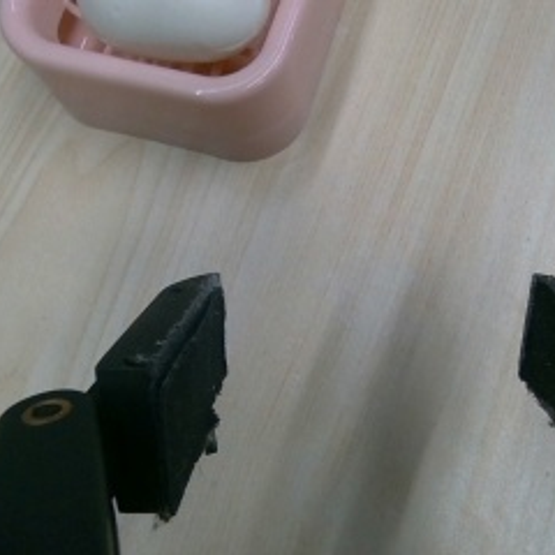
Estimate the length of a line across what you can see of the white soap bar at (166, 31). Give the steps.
Actual size ≈ 4.3 cm
Endpoints: (95, 31), (260, 31)
Size in the image = 260 - 95 = 165 px
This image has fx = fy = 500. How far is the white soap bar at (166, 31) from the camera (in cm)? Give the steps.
Depth = focal length · actual size / size in the image = 500 · 4.3 / 165 = 13.0 cm
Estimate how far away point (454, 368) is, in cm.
14.4
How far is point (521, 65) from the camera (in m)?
0.162
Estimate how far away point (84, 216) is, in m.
0.158
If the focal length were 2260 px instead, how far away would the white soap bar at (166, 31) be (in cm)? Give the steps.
Depth = focal length · actual size / size in the image = 2260 · 4.3 / 165 = 58.9 cm
